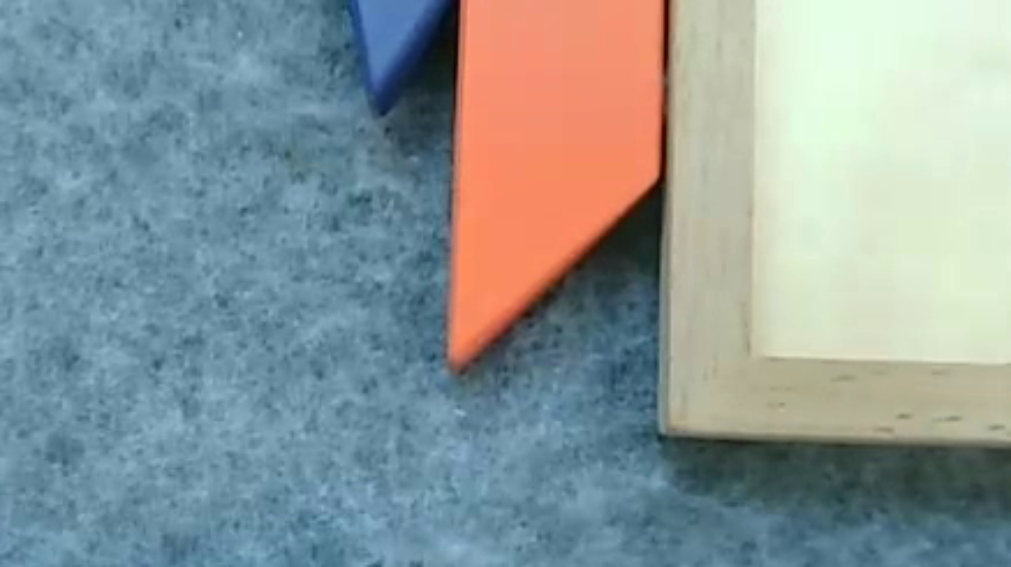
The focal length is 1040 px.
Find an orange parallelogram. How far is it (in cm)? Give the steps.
Pixel: (567, 1)
Edges: (459, 122), (660, 129)
Size in pixels = √((660 - 459)² + (129 - 122)²) = 201 px
Actual size ≈ 2.4 cm
Distance from the camera = focal length · actual size / size in pixels = 1040 · 2.4 / 201 = 12.4 cm
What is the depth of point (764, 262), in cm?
12.8
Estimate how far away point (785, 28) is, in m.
0.13
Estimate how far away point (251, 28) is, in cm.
13.6
